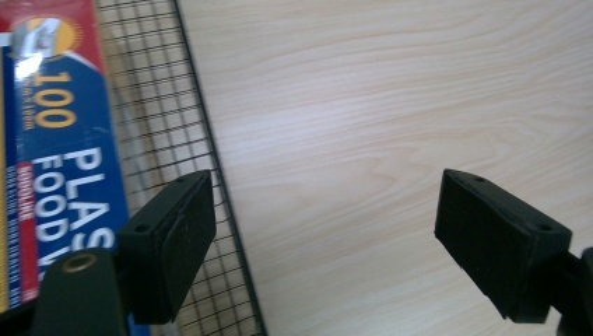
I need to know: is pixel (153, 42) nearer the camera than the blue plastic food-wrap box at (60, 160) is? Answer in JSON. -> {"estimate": false}
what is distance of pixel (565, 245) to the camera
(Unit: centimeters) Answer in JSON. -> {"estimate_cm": 6.4}
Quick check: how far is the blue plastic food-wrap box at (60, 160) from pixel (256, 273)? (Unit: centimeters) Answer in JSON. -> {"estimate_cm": 15.0}
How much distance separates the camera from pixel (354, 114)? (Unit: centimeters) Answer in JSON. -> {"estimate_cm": 26.5}
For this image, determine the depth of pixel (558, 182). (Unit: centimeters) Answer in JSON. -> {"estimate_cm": 30.7}
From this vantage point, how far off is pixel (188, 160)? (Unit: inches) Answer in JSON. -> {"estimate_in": 9.1}
